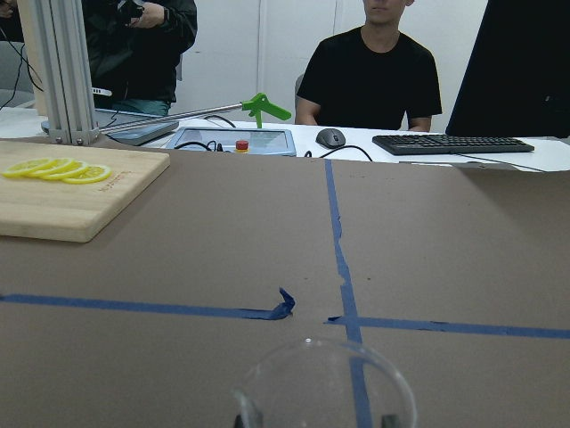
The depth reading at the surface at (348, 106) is 155.1 cm.
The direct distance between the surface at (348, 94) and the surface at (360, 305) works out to 132.8 cm.
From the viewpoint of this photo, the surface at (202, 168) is 59.3 cm away.
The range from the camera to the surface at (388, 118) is 156.1 cm.
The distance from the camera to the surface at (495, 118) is 71.2 cm.
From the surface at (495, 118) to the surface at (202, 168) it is 50.7 cm.
